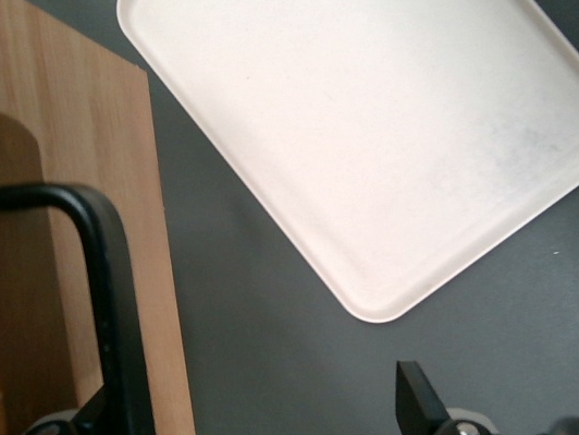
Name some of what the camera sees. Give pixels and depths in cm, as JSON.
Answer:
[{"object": "cream tray", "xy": [376, 128], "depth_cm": 36.0}]

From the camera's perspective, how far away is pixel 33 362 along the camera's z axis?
0.422 ft

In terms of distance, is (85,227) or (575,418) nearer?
(85,227)

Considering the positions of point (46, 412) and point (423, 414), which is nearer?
point (423, 414)

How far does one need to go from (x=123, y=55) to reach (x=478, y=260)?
370 millimetres

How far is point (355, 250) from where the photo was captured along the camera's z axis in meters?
0.37

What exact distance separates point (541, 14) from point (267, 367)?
379mm

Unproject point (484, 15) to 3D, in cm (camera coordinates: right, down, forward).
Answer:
(15.8, -16.3, 33.8)

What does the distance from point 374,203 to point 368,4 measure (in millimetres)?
167

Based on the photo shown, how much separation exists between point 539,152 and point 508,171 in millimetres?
28

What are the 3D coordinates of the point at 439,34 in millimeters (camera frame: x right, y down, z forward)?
(124, -151, 345)

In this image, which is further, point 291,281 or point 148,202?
point 291,281

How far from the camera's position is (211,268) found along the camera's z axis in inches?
15.67

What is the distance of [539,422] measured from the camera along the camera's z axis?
35.8cm

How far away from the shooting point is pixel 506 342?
1.172ft

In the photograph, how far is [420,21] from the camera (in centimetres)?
34.7

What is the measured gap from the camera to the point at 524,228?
0.35 metres

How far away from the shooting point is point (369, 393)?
1.253 feet
